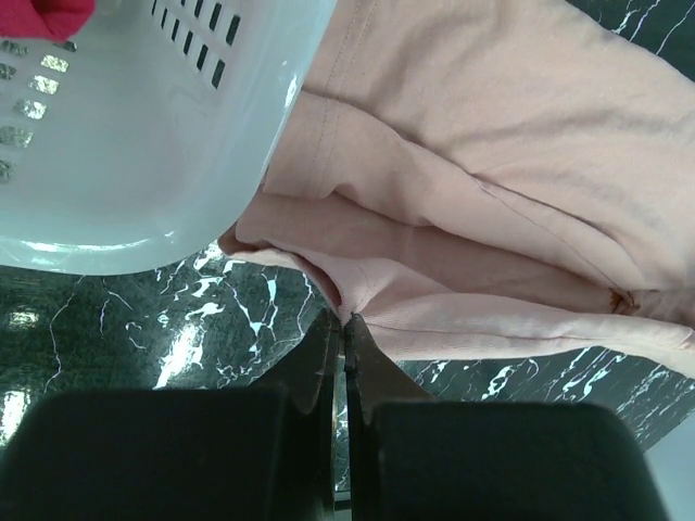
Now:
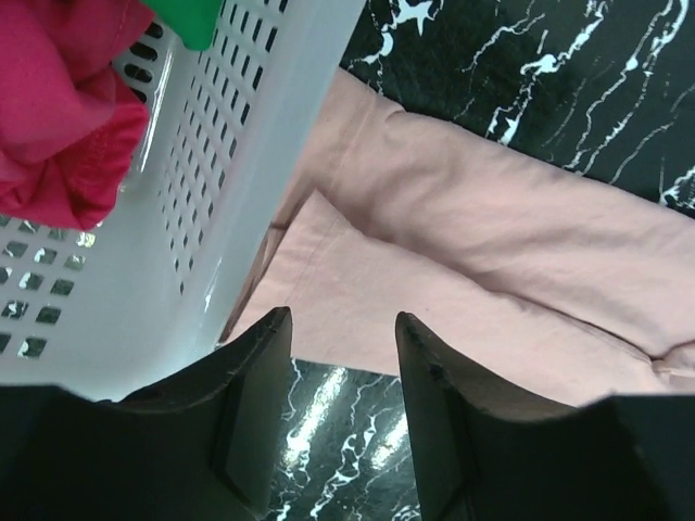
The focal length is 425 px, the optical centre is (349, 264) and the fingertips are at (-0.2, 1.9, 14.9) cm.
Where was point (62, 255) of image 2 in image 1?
[24, 74]
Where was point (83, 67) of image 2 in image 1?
out of view
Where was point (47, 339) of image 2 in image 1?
[13, 163]
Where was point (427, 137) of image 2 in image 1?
out of view
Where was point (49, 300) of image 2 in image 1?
[11, 119]
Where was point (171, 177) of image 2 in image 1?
out of view
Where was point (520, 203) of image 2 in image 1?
[564, 73]
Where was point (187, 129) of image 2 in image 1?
out of view
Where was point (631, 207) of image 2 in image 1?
[673, 86]
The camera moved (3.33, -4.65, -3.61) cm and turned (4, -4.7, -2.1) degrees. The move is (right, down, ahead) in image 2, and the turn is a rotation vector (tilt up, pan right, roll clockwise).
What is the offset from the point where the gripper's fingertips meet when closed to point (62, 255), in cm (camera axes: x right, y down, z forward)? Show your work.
In image 1: (24, 74)
Lens distortion: small
Without the rotation = (24, 74) rotated by (-4, 4.7, 2.1) degrees = (90, 108)
Disparity in y = 108 − 255 = -147 px
Pixels from centre = 108 − 264 = -156 px
Depth = (focal length × move down − pixels from centre × move ahead) ÷ disparity = (425 × (-4.65) − (-156) × (-3.61)) ÷ (-147) = (-1976.25 − 563.16) ÷ (-147) = -2539.41 ÷ (-147) = 17.3 cm
Right of the camera = (x − centre x) × depth ÷ focal length = (62 − 349) × 17.3 ÷ 425 = -11.7 cm
Down from the camera = (y − centre y) × depth ÷ focal length = (255 − 264) × 17.3 ÷ 425 = -0.4 cm
From the fingertips = (right, down, depth) − fingertips = (-11.7, -0.4, 17.3) − (-0.2, 1.9, 14.9) = (-11.5, -2.3, 2.4) cm
Between the fingers? no
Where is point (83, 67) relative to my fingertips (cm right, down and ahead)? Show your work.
In image 1: out of view, so can't triangulate
Depth by eye ≈ 13.2 cm
Right of the camera ≈ -8.4 cm
Down from the camera ≈ -6.2 cm
From the fingertips = (right, down, depth) − fingertips = (-8.4, -6.2, 13.2) − (-0.2, 1.9, 14.9) = (-8.2, -8.1, -1.7) cm
Between the fingers? no
